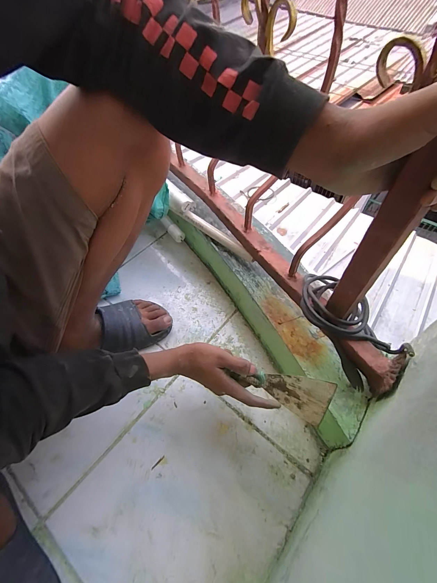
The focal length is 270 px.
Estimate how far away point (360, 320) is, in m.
0.364
